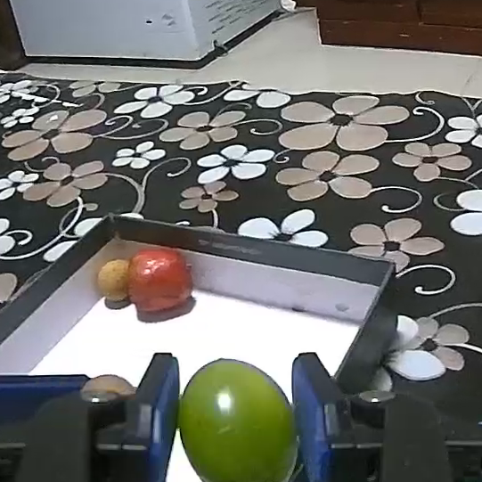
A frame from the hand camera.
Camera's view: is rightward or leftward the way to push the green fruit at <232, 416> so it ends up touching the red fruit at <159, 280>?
Leftward
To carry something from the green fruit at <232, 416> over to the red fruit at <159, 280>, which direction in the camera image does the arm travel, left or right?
Left
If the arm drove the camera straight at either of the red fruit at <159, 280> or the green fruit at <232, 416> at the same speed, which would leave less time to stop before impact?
The green fruit
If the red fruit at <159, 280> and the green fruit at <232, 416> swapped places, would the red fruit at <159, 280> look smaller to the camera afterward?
No
